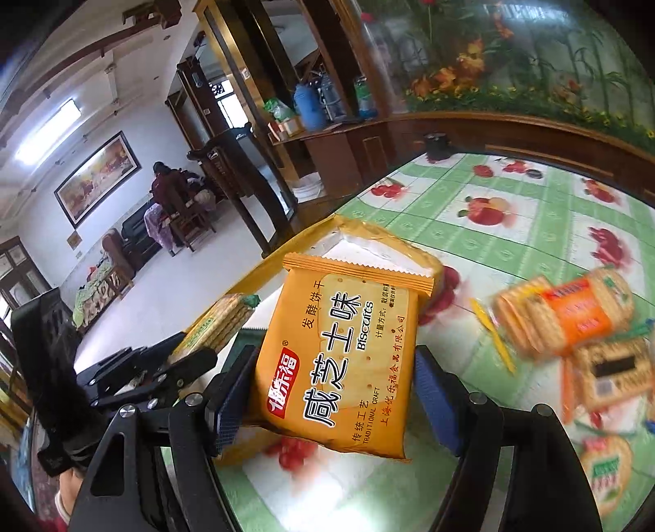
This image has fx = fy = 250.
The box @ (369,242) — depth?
12.6in.
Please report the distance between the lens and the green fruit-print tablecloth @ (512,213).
11.4in.
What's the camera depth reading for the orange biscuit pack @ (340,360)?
3.9in.
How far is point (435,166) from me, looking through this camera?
18.6in.
